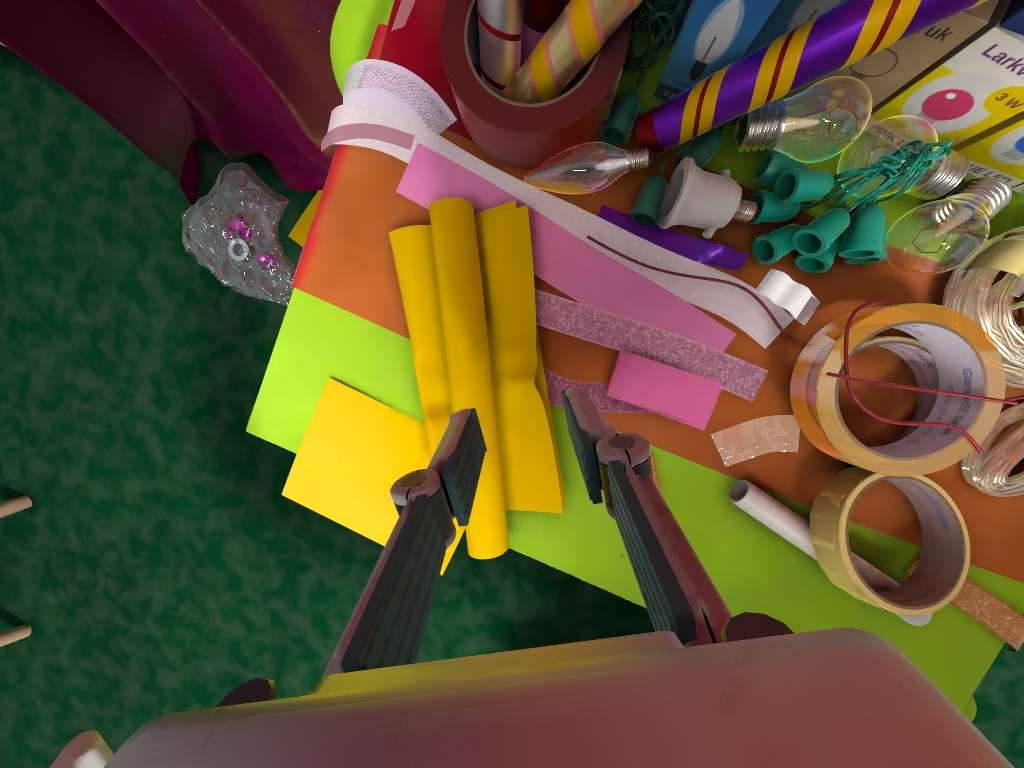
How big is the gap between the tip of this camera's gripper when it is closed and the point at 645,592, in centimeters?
8.9

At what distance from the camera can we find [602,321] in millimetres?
267

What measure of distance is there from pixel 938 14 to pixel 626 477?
0.772 ft

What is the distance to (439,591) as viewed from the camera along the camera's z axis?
767 mm

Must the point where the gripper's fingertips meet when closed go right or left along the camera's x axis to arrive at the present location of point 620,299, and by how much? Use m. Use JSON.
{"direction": "right", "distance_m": 0.071}

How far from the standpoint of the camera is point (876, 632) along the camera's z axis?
274mm

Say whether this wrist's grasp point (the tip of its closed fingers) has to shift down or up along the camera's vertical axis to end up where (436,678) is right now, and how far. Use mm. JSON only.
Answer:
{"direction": "down", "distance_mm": 16}

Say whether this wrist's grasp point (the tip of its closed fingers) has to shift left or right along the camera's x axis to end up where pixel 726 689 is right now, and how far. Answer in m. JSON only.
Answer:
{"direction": "right", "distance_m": 0.017}

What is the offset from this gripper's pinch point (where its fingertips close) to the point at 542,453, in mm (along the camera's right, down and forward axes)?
(16, 24, 93)

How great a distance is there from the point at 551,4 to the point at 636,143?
0.092 meters

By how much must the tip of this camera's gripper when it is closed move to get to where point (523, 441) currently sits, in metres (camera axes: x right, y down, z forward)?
(0.003, 0.017, 0.100)

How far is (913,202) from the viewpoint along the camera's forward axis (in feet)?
0.808

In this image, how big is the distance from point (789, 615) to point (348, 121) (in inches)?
18.97

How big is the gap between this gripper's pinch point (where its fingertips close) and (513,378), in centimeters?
9.2

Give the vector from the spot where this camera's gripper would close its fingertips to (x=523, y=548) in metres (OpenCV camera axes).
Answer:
(0.004, 0.102, 0.118)

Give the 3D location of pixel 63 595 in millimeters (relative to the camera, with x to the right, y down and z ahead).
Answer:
(-1002, 473, 842)

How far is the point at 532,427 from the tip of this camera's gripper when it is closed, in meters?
0.094

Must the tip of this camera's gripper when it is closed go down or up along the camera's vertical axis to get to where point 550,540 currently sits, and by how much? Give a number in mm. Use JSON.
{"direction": "down", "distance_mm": 94}

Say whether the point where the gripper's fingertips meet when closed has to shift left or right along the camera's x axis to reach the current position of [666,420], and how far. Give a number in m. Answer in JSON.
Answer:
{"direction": "right", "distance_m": 0.106}

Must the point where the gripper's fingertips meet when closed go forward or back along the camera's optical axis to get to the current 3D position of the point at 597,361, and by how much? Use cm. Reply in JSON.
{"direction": "forward", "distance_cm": 10.1}
